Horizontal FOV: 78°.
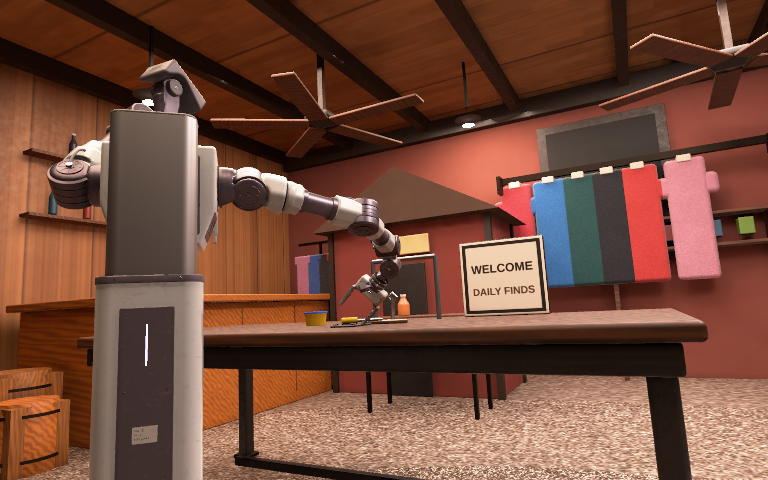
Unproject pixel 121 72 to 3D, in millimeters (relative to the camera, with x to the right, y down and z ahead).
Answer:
(-2541, -1621, 4596)

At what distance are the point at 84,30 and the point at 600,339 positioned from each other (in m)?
4.510

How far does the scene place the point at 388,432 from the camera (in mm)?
3224

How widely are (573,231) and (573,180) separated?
545 millimetres

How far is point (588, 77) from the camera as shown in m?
5.217

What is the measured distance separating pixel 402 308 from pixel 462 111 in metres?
3.077

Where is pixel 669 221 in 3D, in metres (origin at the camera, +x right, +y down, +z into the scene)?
(2.895, -0.188, 4.814)

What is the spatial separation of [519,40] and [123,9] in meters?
3.348

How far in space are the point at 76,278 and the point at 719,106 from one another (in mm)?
6141

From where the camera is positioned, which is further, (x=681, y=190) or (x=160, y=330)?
(x=681, y=190)

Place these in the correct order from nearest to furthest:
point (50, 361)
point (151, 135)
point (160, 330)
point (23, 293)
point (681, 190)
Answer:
point (160, 330), point (151, 135), point (50, 361), point (23, 293), point (681, 190)

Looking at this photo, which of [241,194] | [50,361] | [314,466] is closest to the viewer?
[241,194]

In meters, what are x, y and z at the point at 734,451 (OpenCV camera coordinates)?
(1.839, 1.110, 2.491)

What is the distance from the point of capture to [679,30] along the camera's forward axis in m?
4.372

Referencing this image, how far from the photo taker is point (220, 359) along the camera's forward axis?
1756mm

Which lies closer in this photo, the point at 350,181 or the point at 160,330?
the point at 160,330

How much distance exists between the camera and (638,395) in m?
3.976

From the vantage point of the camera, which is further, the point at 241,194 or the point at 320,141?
the point at 320,141

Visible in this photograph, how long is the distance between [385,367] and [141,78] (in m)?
1.051

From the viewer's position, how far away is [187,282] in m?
1.011

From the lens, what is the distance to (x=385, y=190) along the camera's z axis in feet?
15.323

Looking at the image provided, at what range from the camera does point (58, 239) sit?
13.962 ft

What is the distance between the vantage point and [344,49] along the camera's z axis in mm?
4364
